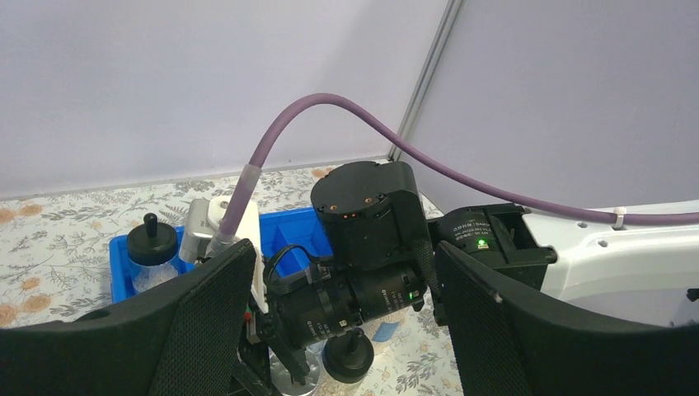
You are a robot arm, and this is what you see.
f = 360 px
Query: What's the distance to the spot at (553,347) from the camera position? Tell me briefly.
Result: 2.5 in from the camera.
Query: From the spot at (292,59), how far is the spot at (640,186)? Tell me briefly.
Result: approx 28.4 in
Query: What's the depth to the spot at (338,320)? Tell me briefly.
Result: I'd say 10.1 in.
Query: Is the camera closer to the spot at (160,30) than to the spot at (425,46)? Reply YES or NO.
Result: YES.
